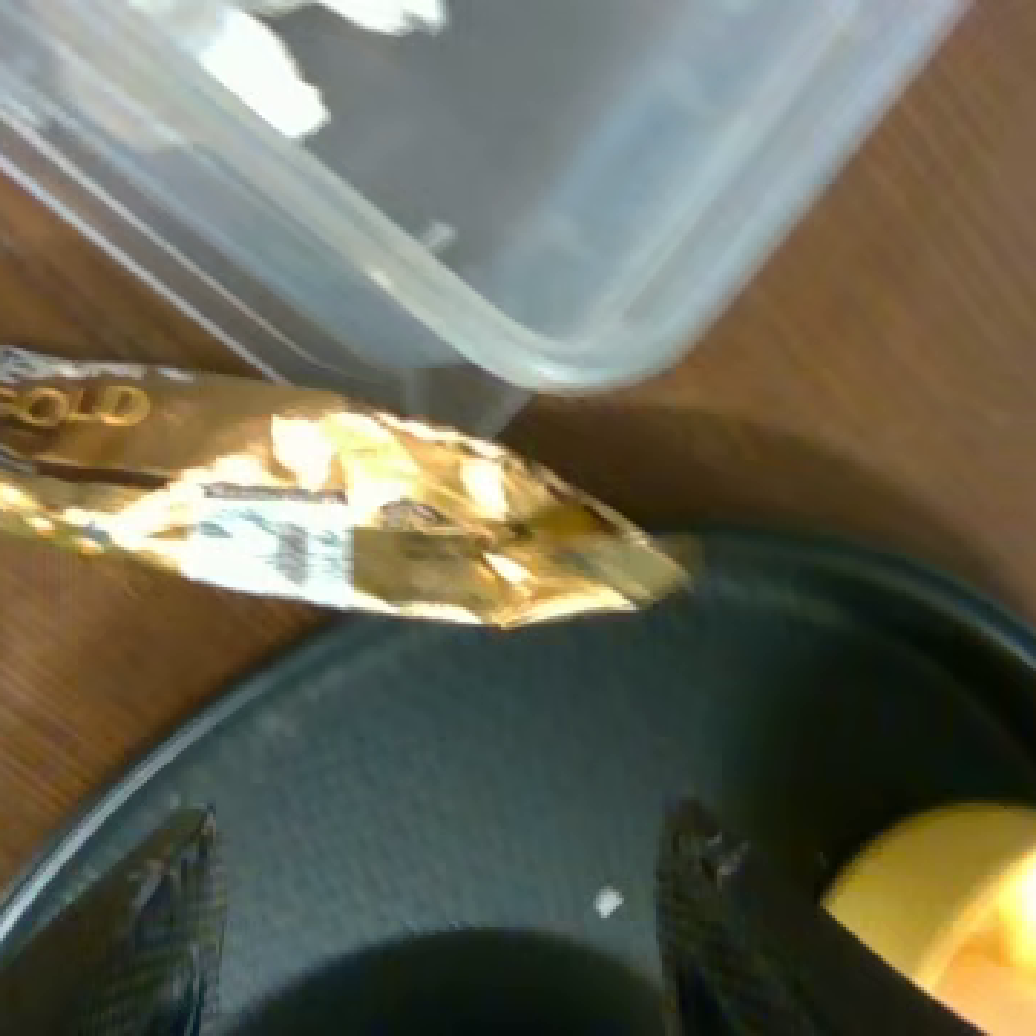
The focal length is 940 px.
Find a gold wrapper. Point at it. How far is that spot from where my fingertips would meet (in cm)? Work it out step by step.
Where the fingertips would meet: pixel (439, 851), depth ≈ 9.5 cm
Gold wrapper: pixel (246, 505), depth ≈ 16.1 cm
Ahead = object depth - fingertip depth = 16.1 - 9.5 = 6.6 cm
Right of the fingertips ≈ -3.4 cm
Down from the fingertips ≈ -3.6 cm
Distance = √(ahead² + right² + down²) = √(6.6² + (-3.4)² + (-3.6)²) = 8.3 cm
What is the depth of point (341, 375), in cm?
20.2
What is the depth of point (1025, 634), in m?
0.243
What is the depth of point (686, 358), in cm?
23.1
